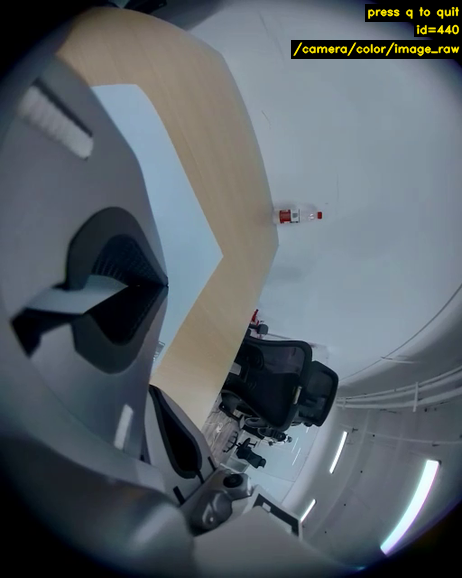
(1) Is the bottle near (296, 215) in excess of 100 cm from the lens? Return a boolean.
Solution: false
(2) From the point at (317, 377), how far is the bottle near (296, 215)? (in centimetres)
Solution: 79.6 cm
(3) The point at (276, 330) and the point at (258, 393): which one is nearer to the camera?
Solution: the point at (258, 393)
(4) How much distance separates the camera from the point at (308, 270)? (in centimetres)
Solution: 80.9 cm
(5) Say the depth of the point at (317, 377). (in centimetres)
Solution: 55.3 cm
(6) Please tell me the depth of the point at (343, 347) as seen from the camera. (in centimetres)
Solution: 131.7 cm
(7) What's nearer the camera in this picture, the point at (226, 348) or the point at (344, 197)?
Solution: the point at (226, 348)
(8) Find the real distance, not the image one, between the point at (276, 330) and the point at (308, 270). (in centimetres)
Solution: 106.7 cm
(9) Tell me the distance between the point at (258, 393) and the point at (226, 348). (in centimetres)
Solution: 58.7 cm
